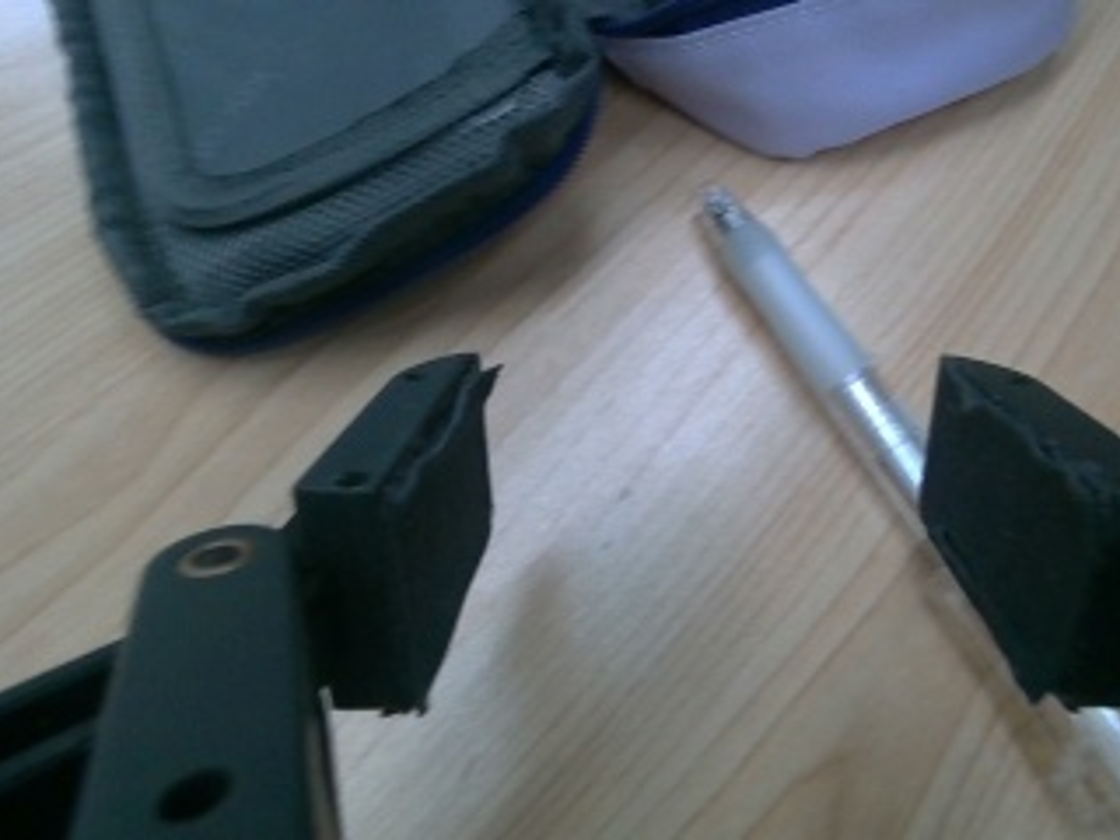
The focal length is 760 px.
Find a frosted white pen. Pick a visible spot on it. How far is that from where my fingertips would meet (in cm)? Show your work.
Where the fingertips would meet: at (729, 433), depth ≈ 11.2 cm
Frosted white pen: at (806, 330), depth ≈ 14.3 cm
Ahead = object depth - fingertip depth = 14.3 - 11.2 = 3.1 cm
Right of the fingertips ≈ 1.7 cm
Down from the fingertips ≈ -1.9 cm
Straight-line distance = √(ahead² + right² + down²) = √(3.1² + 1.7² + (-1.9)²) = 4.0 cm
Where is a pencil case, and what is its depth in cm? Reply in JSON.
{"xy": [323, 141], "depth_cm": 14.3}
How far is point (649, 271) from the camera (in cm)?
15.8
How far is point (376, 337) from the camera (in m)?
0.150
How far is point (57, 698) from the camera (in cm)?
6.5
